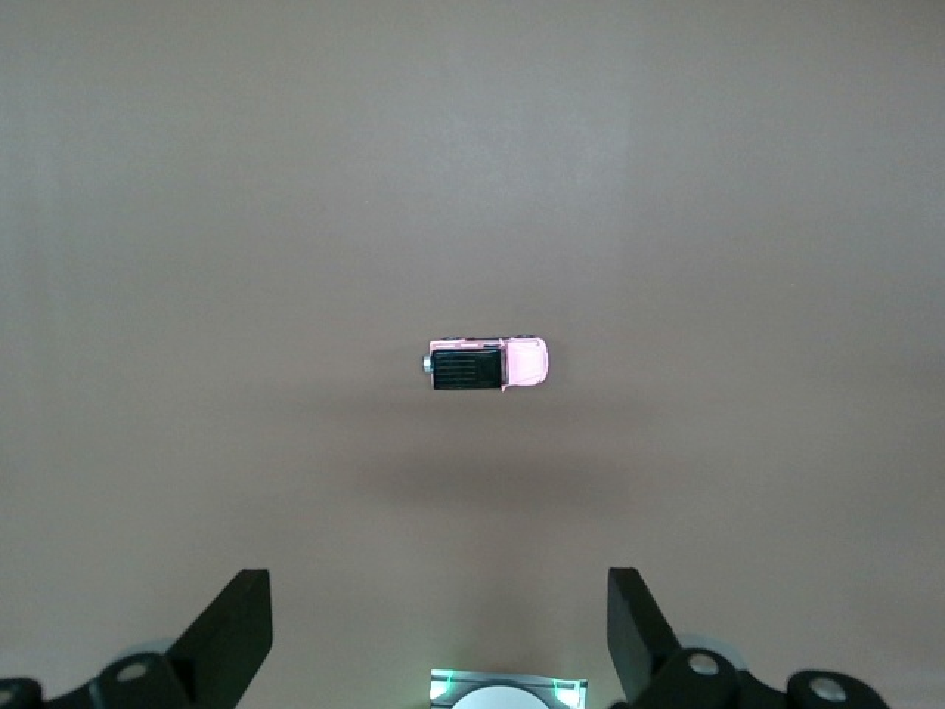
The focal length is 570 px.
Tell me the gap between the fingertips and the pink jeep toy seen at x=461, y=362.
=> 16.9 inches.
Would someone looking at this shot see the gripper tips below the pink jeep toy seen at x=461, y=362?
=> Yes.
